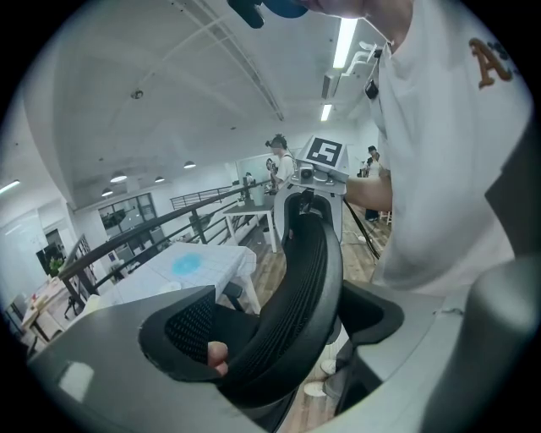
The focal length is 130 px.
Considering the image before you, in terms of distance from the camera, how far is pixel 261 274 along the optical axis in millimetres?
1708

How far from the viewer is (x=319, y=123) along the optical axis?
4418mm

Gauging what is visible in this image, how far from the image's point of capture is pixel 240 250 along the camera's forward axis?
35.06 inches

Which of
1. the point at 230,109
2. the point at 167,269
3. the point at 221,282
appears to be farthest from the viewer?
the point at 230,109

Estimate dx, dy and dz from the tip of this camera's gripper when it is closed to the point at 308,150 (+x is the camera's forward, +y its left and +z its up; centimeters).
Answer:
(10.9, -5.9, 18.0)

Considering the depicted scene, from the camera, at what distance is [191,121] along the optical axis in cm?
332.8

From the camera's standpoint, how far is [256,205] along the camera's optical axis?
7.546 ft

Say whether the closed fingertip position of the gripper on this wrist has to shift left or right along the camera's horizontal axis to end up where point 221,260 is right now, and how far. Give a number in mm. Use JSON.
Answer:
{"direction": "left", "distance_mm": 349}

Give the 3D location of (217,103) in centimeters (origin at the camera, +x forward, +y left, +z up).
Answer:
(286.7, 163.7, 337.7)

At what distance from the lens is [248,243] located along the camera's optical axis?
2.576 metres

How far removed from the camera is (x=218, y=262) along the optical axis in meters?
0.782

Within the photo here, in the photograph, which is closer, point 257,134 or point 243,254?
point 243,254

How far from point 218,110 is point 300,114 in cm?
308.5

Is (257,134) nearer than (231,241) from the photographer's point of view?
No

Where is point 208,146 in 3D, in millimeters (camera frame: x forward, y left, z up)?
(5409, 3162, 3472)

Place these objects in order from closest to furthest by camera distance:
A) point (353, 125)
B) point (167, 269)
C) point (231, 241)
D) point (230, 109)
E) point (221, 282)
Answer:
point (221, 282) < point (167, 269) < point (231, 241) < point (230, 109) < point (353, 125)

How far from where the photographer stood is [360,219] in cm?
282.8

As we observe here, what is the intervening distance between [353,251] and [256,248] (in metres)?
1.699

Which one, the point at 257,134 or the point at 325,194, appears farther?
the point at 257,134

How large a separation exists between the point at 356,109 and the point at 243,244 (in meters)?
5.525

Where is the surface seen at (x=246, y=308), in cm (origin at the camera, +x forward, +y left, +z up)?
(121.9, 29.2, -99.7)

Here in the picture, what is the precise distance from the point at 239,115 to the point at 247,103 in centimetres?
77.1

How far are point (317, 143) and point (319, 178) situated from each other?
0.070 metres

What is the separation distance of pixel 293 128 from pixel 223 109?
2.909 metres

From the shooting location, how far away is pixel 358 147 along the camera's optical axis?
4.395 meters

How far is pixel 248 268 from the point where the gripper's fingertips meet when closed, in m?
0.916

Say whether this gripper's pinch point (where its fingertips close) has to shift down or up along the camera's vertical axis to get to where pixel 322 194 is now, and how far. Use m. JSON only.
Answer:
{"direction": "up", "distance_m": 0.096}
